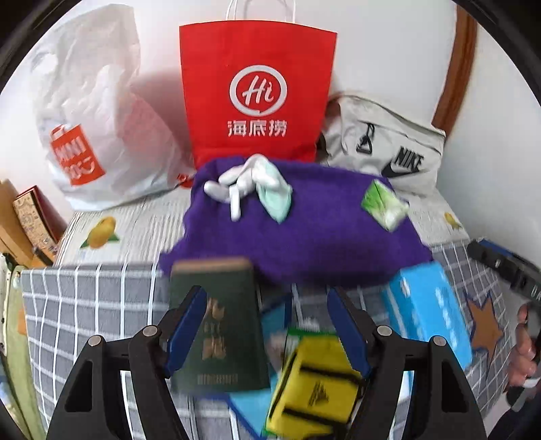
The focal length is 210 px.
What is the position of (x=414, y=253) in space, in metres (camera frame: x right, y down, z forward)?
(0.224, 0.028, 0.257)

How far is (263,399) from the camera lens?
0.522ft

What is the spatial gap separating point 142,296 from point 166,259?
0.065 metres

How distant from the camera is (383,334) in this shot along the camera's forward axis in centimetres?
6.9

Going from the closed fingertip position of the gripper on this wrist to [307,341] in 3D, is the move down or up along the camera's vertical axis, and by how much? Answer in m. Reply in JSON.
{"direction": "down", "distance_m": 0.063}

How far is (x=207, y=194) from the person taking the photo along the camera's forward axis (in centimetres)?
28.1

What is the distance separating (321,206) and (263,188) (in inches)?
3.98

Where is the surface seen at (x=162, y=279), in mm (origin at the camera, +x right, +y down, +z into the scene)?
(-121, 50, 214)

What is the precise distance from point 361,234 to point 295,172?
0.152 metres

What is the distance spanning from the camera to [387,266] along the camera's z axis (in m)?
0.262

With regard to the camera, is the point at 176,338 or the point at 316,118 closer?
the point at 176,338

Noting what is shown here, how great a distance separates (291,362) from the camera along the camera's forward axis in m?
0.169

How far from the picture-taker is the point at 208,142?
1.042ft

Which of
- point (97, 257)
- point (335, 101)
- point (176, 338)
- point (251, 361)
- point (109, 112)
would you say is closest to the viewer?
point (176, 338)

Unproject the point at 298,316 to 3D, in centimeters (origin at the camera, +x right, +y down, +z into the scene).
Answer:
(3.5, 9.0, 21.8)

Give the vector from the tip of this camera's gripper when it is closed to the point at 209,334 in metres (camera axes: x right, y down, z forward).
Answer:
(-0.045, 0.042, 0.014)

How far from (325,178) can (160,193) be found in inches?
11.48

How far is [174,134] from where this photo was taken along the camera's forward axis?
0.315 m

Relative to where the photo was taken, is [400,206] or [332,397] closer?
[332,397]

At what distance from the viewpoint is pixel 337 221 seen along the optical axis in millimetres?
310

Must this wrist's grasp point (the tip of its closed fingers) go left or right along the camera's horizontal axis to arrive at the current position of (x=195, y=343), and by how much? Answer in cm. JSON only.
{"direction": "left", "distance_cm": 5.5}

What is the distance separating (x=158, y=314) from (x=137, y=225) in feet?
0.510

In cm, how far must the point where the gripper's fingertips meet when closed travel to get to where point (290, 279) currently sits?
9.7

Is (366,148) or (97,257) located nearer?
(97,257)

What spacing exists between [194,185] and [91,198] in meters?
0.191

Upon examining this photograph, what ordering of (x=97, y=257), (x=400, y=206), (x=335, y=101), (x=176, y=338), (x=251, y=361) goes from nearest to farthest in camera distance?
(x=176, y=338), (x=251, y=361), (x=97, y=257), (x=400, y=206), (x=335, y=101)

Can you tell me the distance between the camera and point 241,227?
0.282m
